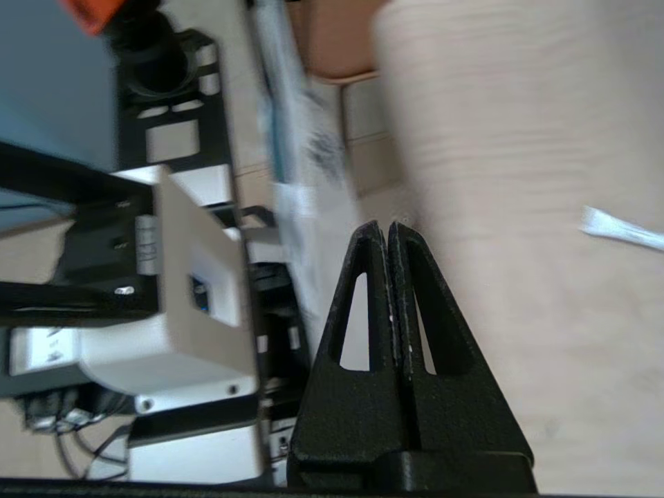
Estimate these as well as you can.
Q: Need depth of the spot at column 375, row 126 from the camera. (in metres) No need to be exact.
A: Roughly 1.32 m
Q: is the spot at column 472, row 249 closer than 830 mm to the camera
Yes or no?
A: Yes
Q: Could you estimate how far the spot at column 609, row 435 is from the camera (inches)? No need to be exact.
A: Roughly 11 in
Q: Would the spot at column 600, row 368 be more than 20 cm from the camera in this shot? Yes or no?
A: Yes
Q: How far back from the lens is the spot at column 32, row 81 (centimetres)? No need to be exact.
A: Roughly 90 cm
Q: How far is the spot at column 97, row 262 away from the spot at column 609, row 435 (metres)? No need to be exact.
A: Roughly 0.35 m
